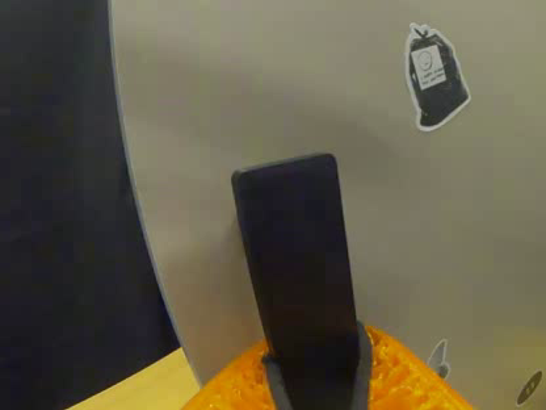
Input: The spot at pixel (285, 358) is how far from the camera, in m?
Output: approx. 0.125 meters
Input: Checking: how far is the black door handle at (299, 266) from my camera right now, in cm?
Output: approx. 12.3 centimeters
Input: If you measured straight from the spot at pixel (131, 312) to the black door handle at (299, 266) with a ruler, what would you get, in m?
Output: approx. 1.142 meters
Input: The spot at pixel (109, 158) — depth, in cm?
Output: approx. 104.2 centimeters
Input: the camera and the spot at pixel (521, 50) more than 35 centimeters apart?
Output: no
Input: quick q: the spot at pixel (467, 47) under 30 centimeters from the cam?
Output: yes
